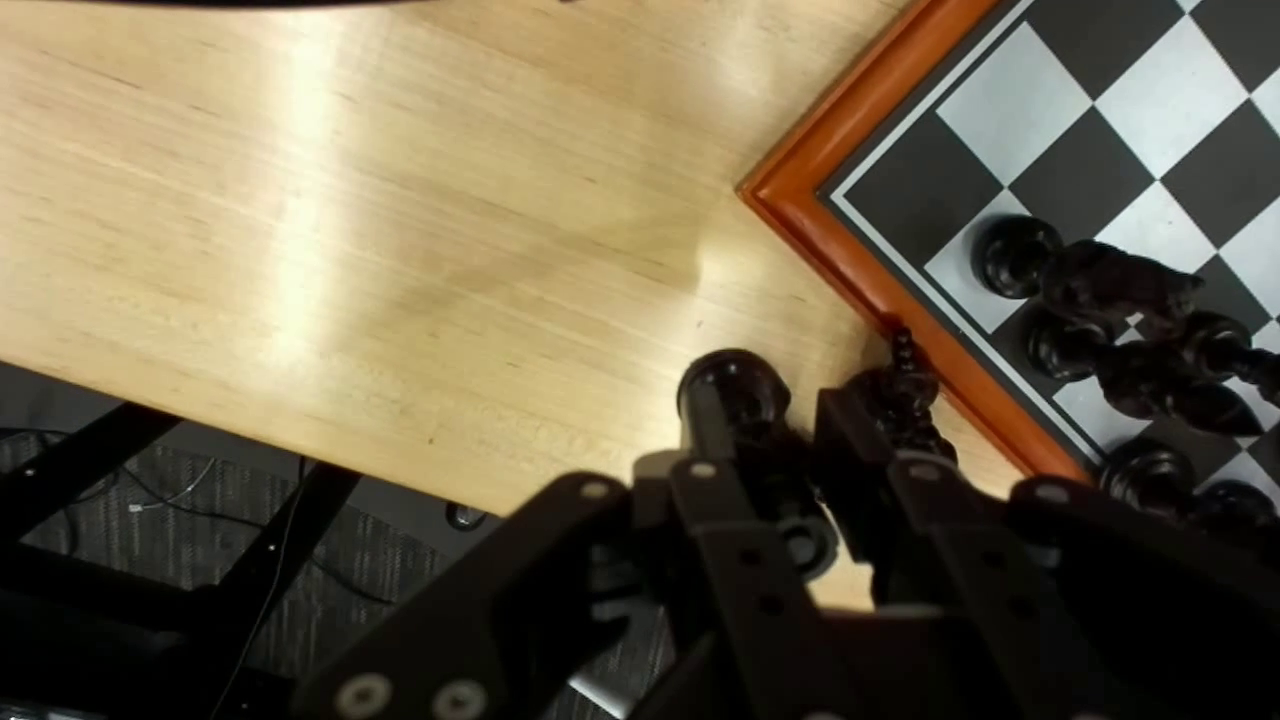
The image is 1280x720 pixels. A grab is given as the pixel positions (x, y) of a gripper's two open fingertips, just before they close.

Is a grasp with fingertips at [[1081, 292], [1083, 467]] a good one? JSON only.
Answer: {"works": false, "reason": "finger_hits_object"}

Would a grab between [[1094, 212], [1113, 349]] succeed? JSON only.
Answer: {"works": true}

